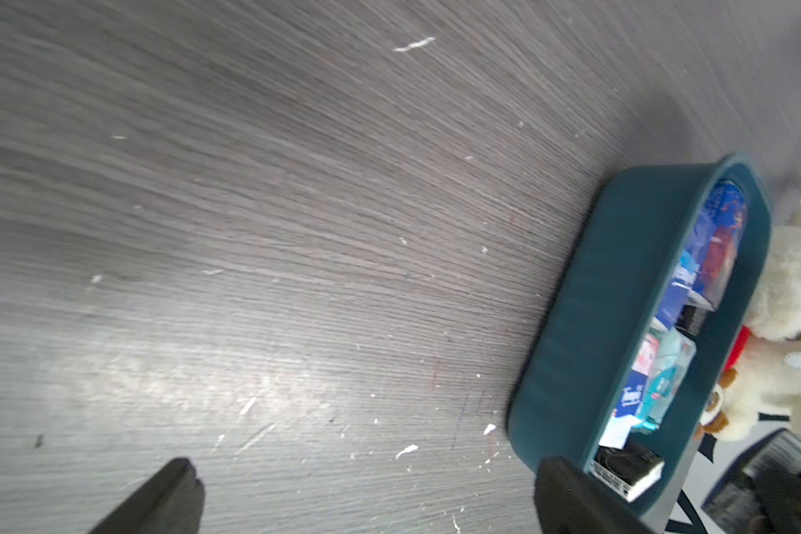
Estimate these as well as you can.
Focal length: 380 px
| required lateral move for the dark teal storage box seen at (648, 206) | right |
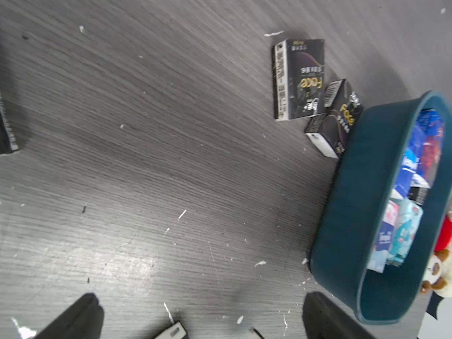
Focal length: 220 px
| required lateral move for the box seen at (296, 55) | right |
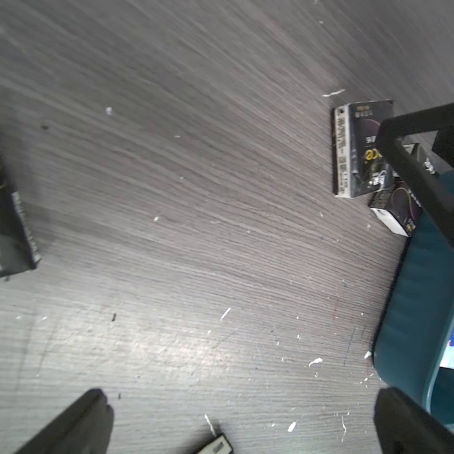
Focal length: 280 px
| required lateral move for the box seen at (361, 172) | right |
